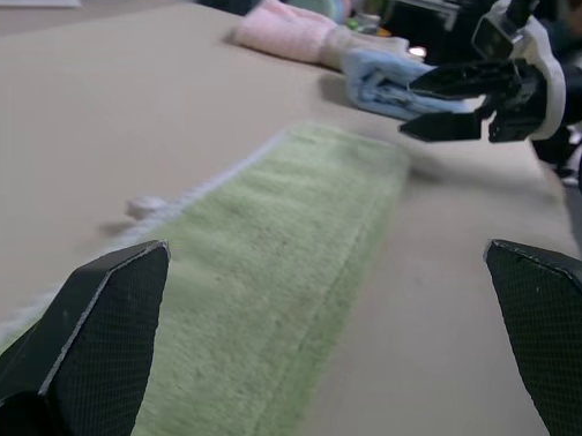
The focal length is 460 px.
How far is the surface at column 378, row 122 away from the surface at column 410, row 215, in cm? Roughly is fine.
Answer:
19 cm or so.
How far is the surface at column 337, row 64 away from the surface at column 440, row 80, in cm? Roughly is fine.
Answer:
31 cm or so.
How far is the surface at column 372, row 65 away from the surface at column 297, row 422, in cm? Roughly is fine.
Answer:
42 cm or so.
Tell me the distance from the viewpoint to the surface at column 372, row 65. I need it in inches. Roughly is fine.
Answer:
The camera is 20 in from the surface at column 372, row 65.
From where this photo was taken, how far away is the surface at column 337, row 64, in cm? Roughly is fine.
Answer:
About 63 cm.
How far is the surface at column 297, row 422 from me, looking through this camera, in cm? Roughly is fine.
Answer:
Looks like 17 cm.
